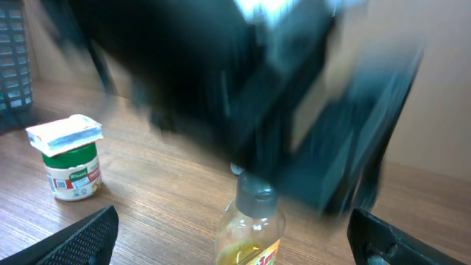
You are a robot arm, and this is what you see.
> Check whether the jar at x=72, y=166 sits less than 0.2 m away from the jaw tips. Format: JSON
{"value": false}
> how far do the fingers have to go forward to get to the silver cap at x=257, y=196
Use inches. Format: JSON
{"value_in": 2.3}
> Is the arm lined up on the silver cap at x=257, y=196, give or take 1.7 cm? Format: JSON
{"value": false}
